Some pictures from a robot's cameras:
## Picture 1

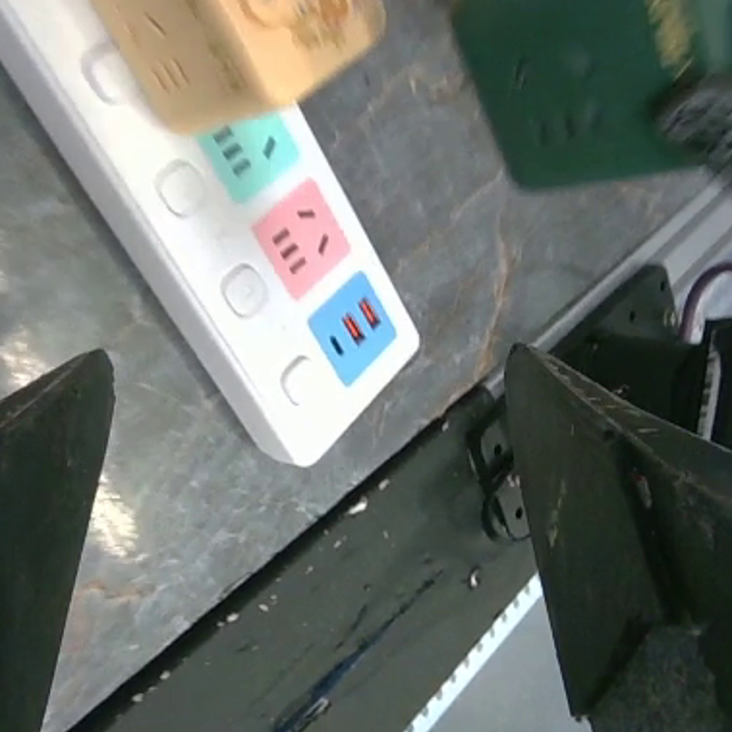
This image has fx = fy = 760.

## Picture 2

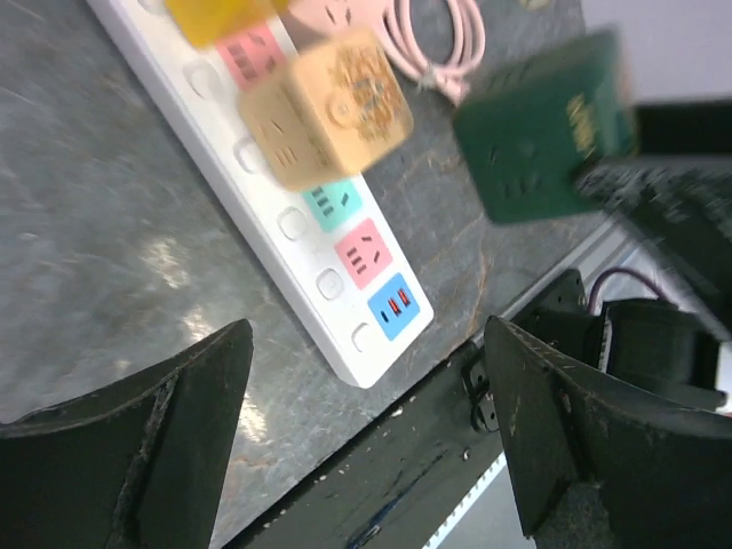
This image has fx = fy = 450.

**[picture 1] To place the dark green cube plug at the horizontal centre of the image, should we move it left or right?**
left

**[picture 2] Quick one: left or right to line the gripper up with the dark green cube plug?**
right

